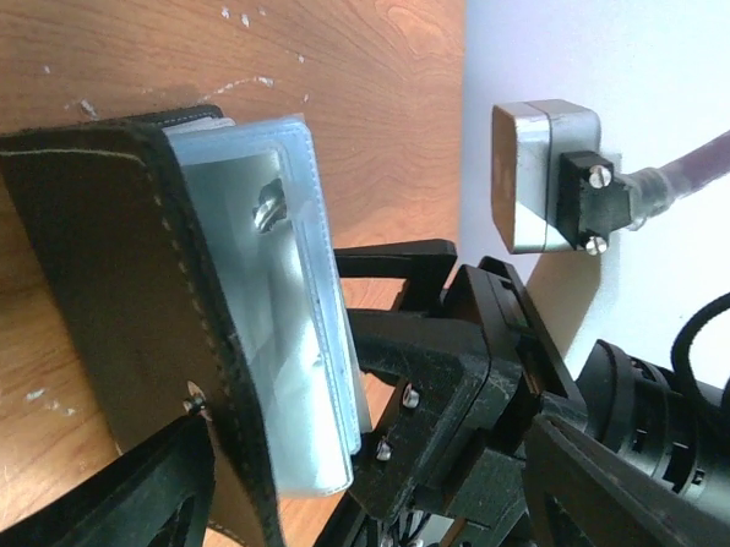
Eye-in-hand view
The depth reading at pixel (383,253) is 186 millimeters.
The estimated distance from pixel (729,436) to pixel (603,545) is 108 millimeters.
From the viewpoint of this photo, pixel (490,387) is 123 millimeters away.
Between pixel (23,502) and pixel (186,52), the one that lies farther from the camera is pixel (186,52).
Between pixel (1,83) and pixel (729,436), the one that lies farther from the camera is pixel (729,436).
